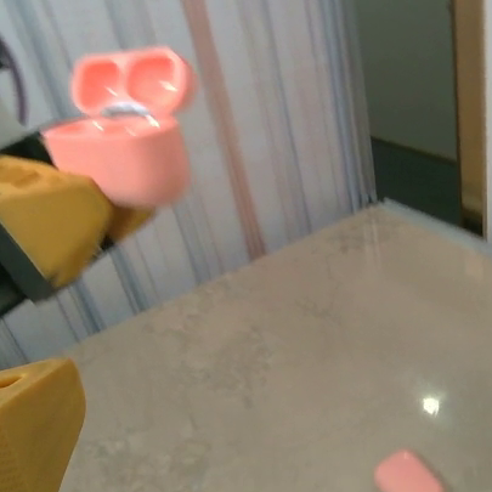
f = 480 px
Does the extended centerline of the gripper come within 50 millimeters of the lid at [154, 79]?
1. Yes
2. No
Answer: 2
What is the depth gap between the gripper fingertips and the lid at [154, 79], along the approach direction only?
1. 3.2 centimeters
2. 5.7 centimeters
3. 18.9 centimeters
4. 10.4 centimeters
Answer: 4
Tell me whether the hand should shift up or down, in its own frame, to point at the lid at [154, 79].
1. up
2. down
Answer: 1
